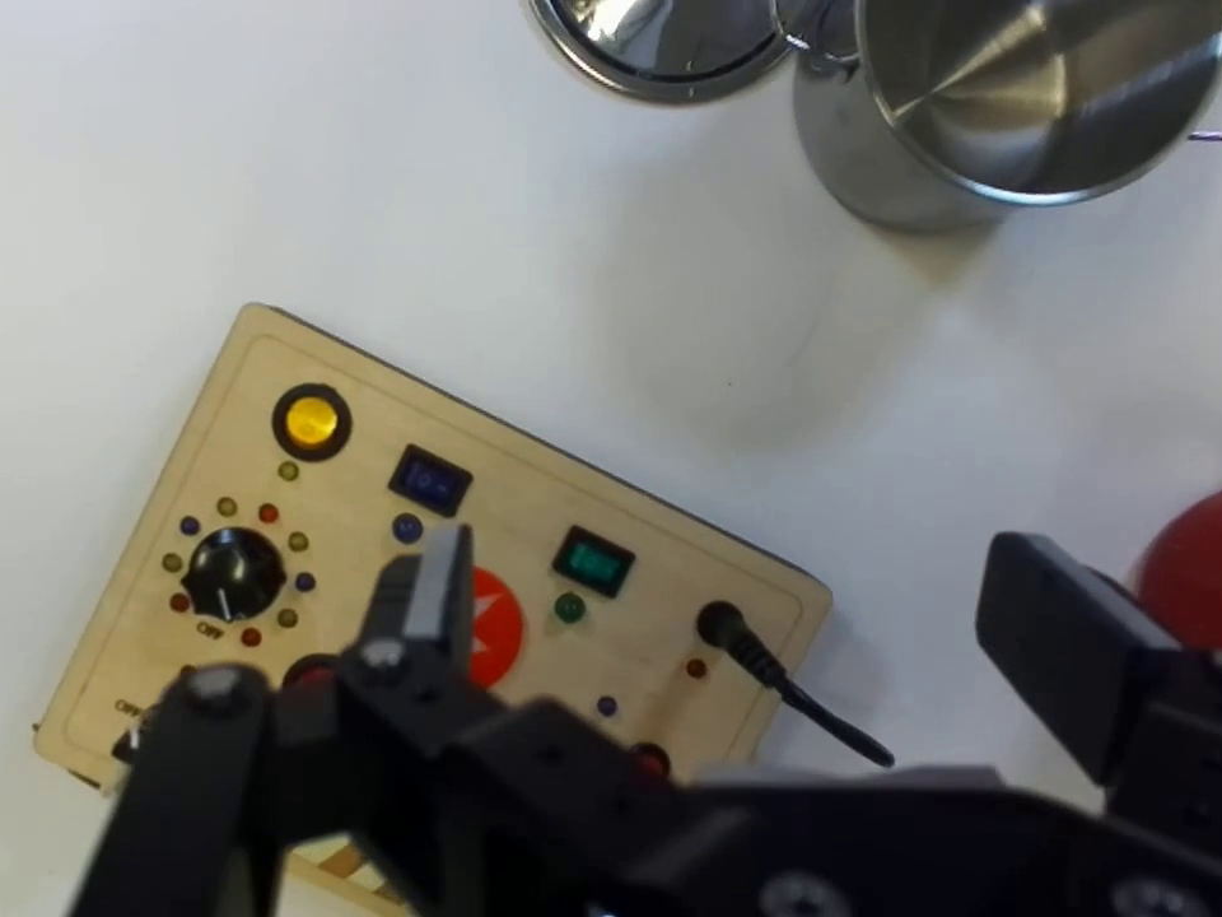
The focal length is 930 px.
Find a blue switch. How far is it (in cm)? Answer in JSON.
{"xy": [432, 480], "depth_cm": 27.1}
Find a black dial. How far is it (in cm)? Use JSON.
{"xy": [234, 572], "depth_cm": 26.3}
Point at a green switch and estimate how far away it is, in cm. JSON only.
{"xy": [592, 559], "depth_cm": 27.3}
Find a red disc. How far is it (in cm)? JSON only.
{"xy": [498, 627], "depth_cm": 27.4}
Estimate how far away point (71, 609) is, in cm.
30.1
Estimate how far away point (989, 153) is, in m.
0.291
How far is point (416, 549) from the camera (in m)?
0.274
